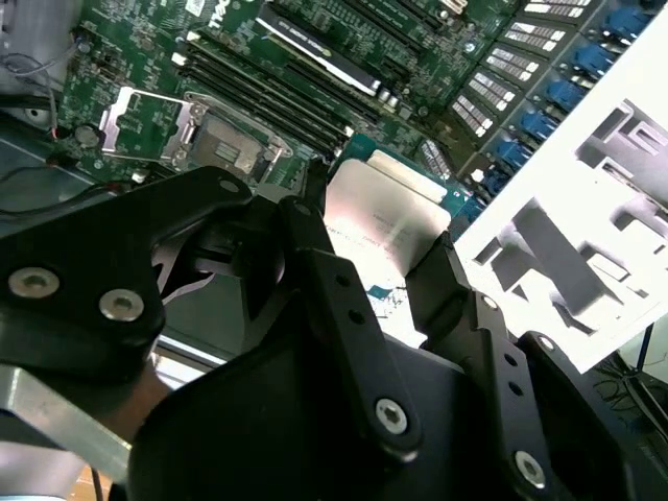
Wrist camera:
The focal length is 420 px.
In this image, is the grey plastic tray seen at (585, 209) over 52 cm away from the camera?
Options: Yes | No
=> No
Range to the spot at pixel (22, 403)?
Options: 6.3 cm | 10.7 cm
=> 6.3 cm
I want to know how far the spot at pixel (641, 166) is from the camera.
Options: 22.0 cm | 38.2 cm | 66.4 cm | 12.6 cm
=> 38.2 cm
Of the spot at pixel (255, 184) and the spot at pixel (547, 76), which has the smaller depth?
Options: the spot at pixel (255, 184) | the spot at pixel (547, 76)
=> the spot at pixel (547, 76)
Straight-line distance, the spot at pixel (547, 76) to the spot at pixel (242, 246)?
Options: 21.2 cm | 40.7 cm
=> 21.2 cm
